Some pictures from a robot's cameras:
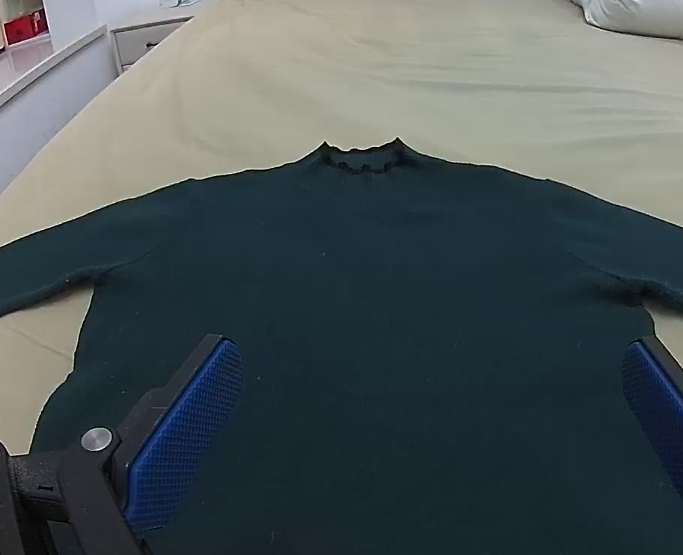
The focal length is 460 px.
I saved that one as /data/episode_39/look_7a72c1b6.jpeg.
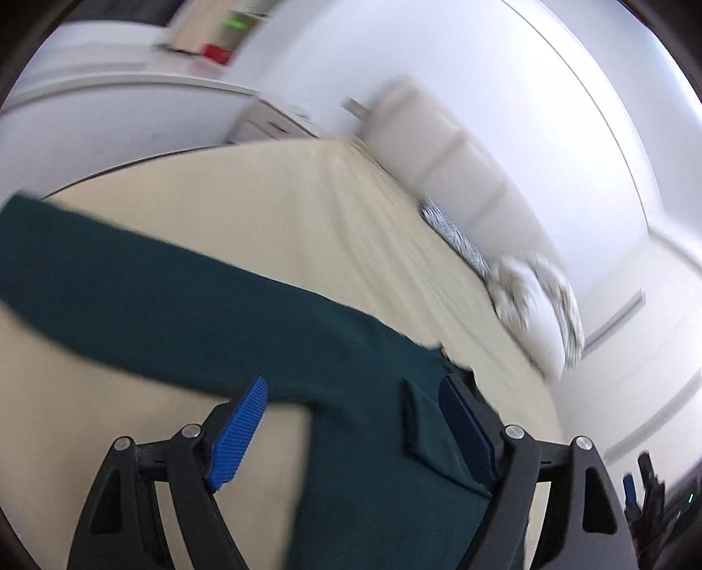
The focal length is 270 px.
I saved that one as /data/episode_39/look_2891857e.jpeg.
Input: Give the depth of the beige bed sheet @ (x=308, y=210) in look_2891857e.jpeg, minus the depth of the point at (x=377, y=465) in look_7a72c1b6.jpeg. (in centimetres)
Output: 16.8
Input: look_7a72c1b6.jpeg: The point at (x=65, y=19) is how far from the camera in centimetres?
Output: 181.1
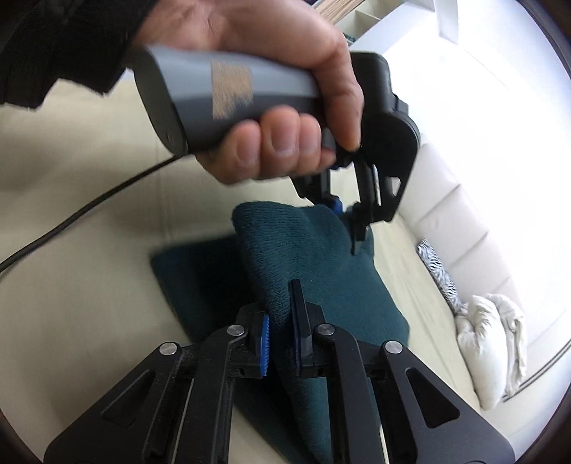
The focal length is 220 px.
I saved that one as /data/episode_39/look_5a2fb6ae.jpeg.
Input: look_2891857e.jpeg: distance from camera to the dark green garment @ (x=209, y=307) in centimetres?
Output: 19.3
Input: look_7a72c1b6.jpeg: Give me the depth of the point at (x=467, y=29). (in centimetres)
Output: 105.5
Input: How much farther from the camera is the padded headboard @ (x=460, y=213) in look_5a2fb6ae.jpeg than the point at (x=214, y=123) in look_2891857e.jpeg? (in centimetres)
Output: 18.0
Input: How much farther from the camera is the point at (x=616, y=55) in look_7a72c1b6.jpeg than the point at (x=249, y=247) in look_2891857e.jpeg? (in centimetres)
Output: 62.9
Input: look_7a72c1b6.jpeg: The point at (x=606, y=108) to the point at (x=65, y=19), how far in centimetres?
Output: 243.8
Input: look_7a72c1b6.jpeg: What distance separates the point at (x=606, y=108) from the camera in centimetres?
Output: 69.3
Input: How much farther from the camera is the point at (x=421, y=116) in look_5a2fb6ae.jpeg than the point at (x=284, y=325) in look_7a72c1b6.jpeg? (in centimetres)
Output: 117.3
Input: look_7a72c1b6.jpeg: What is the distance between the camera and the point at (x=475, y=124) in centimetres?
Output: 67.1
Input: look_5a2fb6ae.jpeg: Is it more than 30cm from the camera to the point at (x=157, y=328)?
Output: Nope.
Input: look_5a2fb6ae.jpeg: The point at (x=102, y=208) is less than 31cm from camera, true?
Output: Yep.
